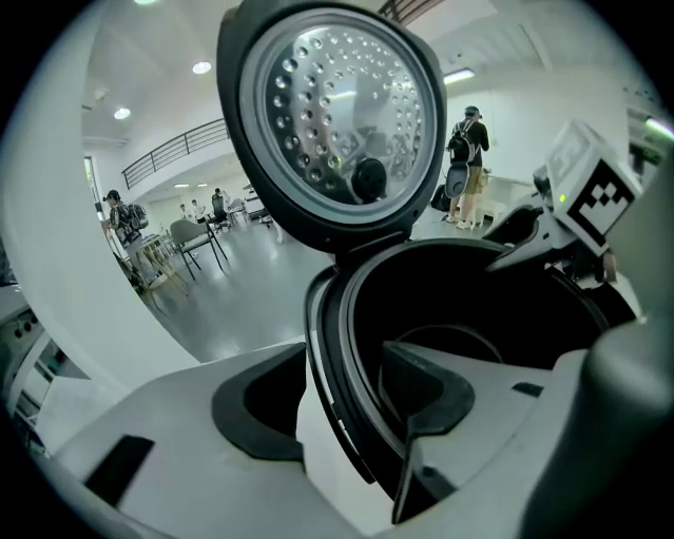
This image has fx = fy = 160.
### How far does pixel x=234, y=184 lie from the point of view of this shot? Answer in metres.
4.11 meters.

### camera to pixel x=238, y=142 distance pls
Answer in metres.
0.08 meters.

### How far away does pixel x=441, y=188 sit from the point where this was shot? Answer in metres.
2.50 meters.

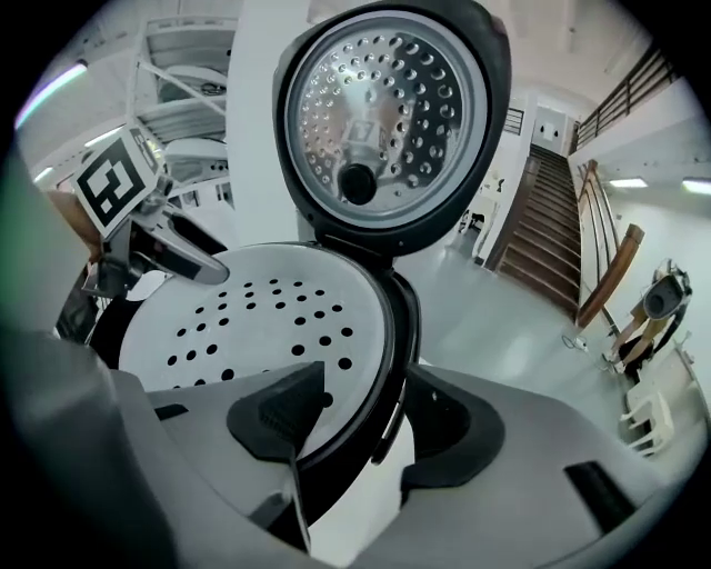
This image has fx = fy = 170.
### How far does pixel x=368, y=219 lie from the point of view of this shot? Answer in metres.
0.18 meters.

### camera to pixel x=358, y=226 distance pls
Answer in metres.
0.19 meters.

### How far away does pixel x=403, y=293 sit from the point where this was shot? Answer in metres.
0.15 meters.

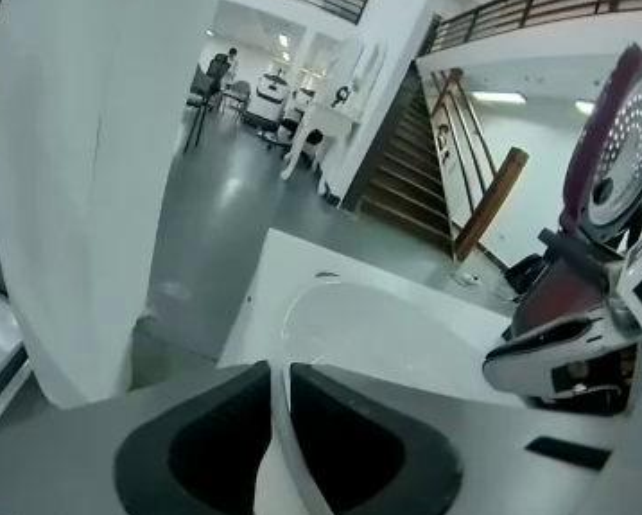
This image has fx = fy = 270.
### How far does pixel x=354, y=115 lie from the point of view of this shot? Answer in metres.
2.21 meters.

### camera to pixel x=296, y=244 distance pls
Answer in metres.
0.35 meters.

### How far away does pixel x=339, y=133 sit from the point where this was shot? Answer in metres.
2.26 meters.

